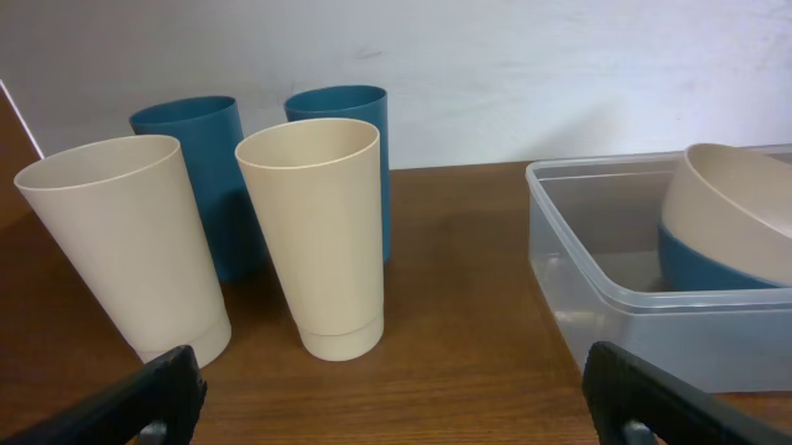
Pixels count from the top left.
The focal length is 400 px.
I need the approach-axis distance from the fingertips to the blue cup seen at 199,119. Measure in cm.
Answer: 25.7 centimeters
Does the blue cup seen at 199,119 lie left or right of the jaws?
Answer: left
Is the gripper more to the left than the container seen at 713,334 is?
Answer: yes
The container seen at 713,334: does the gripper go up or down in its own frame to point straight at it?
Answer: down
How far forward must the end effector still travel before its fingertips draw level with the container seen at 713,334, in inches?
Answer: 4.1 inches
